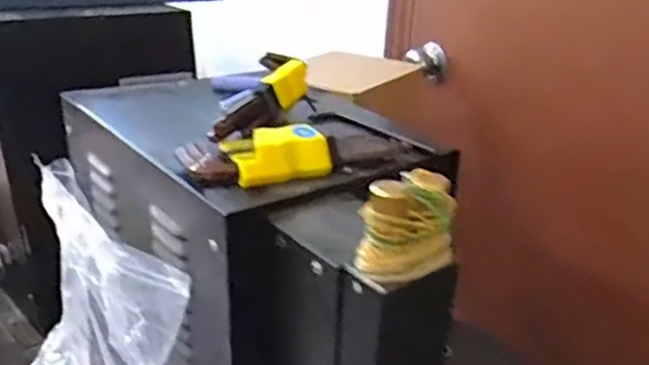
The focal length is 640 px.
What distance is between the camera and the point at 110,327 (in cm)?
52.1

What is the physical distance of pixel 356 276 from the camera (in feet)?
1.26

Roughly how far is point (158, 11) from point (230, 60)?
102.9 centimetres

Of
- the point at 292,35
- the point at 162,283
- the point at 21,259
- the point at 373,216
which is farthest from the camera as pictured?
the point at 292,35

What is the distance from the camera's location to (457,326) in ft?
2.94

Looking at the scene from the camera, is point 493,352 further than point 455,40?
No

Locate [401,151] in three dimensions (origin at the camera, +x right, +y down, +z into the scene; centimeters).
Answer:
(6.4, -2.5, 52.8)

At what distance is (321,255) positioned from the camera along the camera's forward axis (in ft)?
1.32

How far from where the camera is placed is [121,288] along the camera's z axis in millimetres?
513

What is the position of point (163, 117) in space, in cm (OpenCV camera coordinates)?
(-14.3, -5.8, 61.0)

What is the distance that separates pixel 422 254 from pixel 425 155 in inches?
6.40

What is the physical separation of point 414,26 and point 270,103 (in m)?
0.80

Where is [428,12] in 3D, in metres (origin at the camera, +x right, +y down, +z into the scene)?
(0.200, -0.322, 1.223)

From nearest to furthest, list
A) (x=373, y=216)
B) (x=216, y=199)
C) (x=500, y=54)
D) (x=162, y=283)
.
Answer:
(x=373, y=216)
(x=216, y=199)
(x=162, y=283)
(x=500, y=54)

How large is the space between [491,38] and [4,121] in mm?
742

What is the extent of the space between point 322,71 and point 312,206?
2.339 feet

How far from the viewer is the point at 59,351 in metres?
0.63

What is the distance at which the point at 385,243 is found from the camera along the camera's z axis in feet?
1.21

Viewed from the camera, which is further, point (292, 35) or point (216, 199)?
point (292, 35)

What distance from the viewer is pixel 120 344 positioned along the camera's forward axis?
1.693ft

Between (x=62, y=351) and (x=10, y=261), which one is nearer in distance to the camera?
(x=62, y=351)

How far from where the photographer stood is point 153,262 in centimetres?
50.9

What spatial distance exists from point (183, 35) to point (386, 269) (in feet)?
1.95
